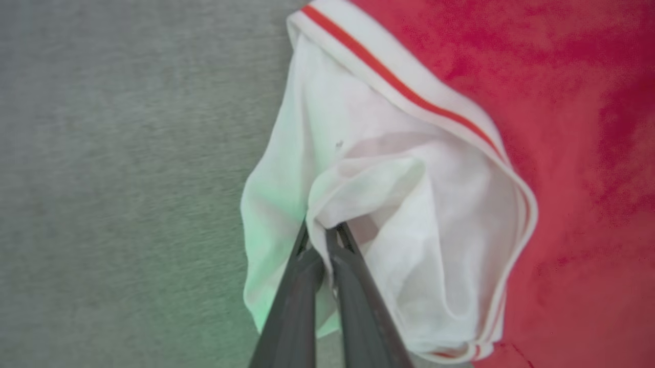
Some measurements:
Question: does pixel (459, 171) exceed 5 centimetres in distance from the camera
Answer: yes

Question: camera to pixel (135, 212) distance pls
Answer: 10.0 centimetres

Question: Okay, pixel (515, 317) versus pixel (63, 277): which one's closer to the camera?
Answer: pixel (63, 277)

